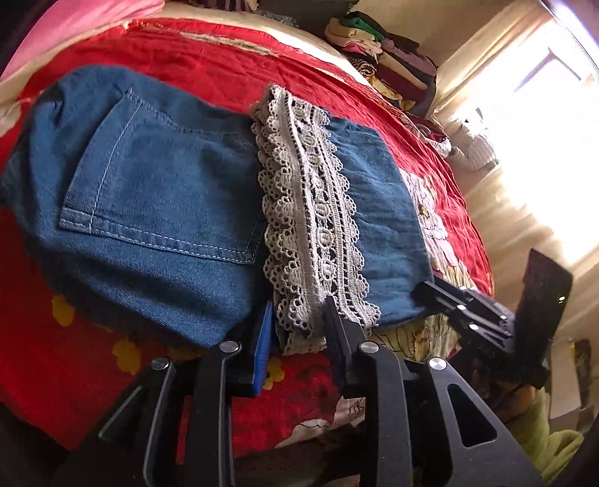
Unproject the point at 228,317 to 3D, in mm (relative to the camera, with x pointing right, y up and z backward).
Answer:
(-29, -30, -91)

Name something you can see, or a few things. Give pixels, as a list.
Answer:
- white lace hem (310, 210)

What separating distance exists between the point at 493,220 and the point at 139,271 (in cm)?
171.2

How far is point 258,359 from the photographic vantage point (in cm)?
7.4

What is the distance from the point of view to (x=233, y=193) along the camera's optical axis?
4.82 inches

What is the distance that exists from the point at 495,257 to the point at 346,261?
1594 mm

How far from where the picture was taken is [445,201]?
0.371 meters

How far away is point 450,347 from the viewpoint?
8.62 inches

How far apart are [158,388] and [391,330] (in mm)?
163

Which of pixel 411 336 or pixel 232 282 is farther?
pixel 411 336

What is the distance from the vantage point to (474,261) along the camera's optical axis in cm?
33.9

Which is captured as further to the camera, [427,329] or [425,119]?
[425,119]

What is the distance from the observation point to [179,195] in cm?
9.6

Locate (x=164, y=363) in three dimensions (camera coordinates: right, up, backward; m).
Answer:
(-0.047, -0.041, -0.064)

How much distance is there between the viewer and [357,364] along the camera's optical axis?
0.072m

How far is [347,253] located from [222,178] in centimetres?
8.7

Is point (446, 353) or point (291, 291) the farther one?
point (446, 353)

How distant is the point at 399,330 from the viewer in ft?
0.551
